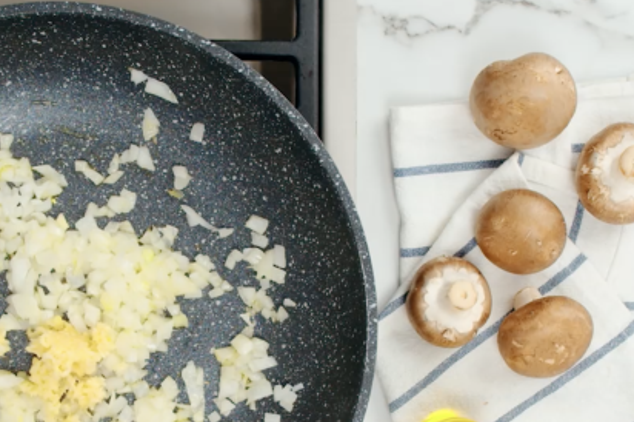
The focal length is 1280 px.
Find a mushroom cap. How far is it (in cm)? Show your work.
Location: (523, 100)
Endpoints: (473, 113), (576, 88)
Span in pixels = sqrt((576 - 473)^2 + (113 - 88)^2) = 106 px
Actual span ≈ 5.2 cm
Distance from the camera = focal length * actual span / span in pixels = 1280 * 5.2 / 106 = 62.8 cm
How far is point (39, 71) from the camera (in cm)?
65.9
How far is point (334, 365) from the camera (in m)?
0.645
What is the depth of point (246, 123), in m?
0.645
